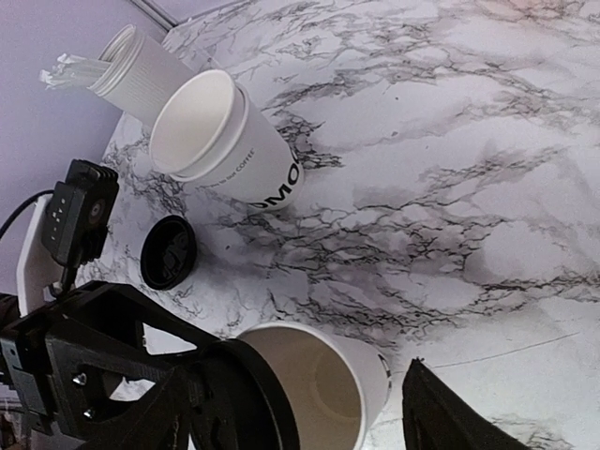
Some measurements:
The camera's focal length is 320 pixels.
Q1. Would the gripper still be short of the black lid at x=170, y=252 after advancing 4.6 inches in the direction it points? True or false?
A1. True.

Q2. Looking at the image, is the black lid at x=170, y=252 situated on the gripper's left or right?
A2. left

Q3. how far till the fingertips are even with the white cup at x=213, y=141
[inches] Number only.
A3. 5.5

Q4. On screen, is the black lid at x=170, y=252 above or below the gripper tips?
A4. Above.

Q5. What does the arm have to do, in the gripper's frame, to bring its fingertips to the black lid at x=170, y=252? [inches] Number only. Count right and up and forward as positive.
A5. [-5.7, -4.2, 10.0]

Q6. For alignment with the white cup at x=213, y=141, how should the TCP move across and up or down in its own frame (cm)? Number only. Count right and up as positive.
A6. [-5.0, 4.8]

